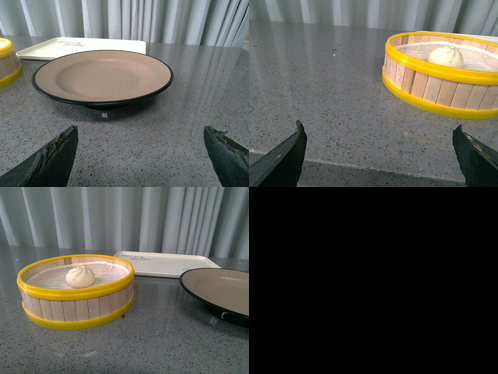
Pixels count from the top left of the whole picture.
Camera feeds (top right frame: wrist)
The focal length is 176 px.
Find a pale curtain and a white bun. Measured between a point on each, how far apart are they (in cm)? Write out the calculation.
Pale curtain: at (354, 8), depth: about 73.6 cm
White bun: at (446, 56), depth: about 28.4 cm
Difference in the image plane: about 35.6 cm
Depth difference = 73.6 - 28.4 = 45.2 cm
Straight-line distance = sqrt(difference in the image plane^2 + depth difference^2) = sqrt(35.6^2 + 45.2^2) = 57.5 cm
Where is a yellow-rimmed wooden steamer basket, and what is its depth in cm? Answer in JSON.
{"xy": [433, 87], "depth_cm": 22.7}
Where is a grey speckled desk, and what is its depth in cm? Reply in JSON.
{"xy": [310, 78], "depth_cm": 31.6}
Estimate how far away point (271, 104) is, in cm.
24.3
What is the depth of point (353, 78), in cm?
32.2
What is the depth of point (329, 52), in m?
0.448
